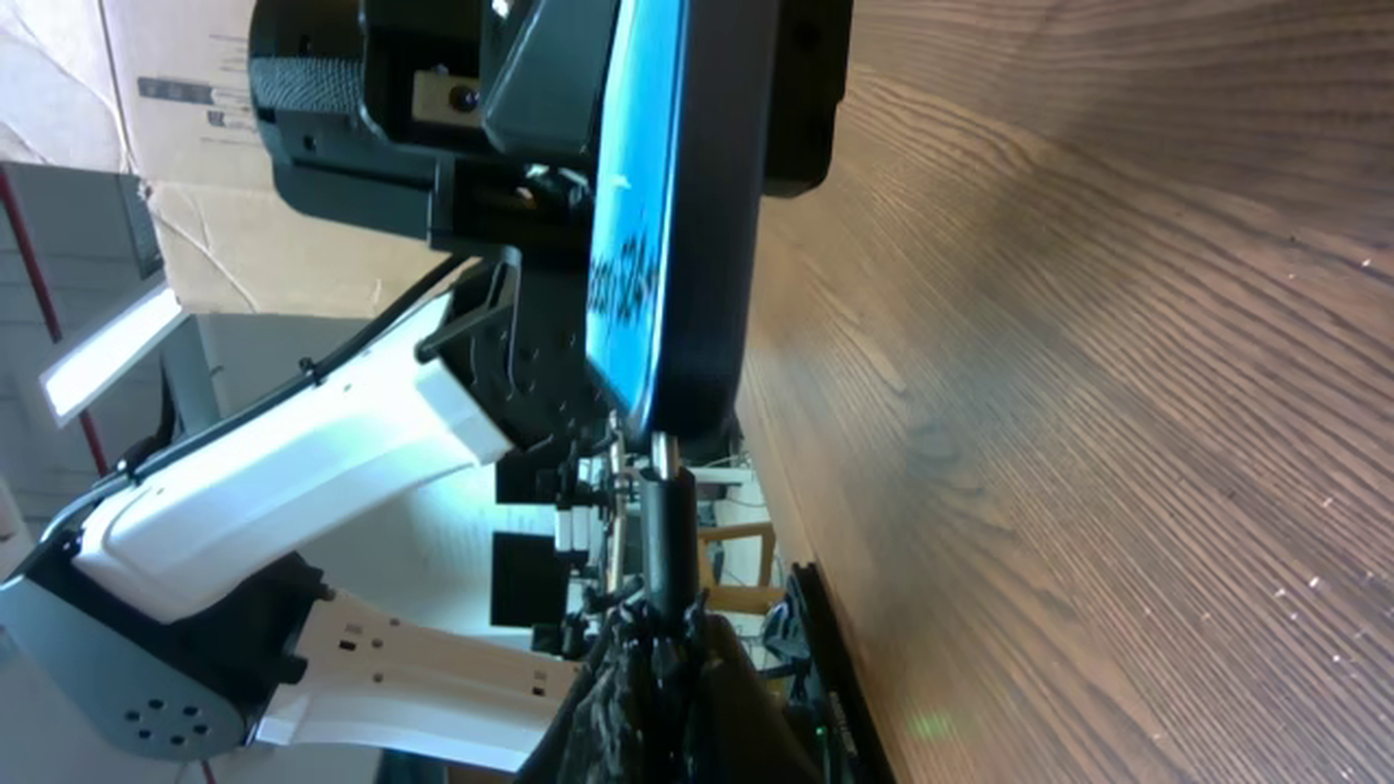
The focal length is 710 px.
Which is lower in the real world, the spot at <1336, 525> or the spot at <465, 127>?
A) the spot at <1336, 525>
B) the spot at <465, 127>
A)
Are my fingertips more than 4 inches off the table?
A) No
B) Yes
B)
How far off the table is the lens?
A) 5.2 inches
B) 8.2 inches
B)
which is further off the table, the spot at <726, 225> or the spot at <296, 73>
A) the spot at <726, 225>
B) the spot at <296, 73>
B)
